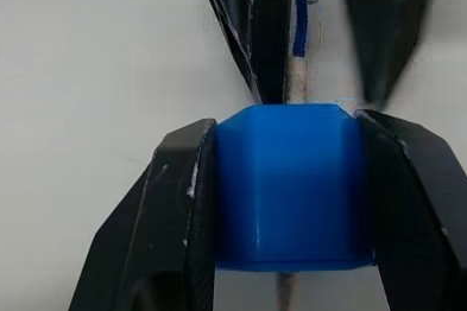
Query: 50 millimeters of clearance, enough for the blue block?
A) Yes
B) No
Result: A) Yes
Query: distance camera the blue block
A) 81 millimeters
B) 115 millimeters
C) 164 millimeters
Result: A) 81 millimeters
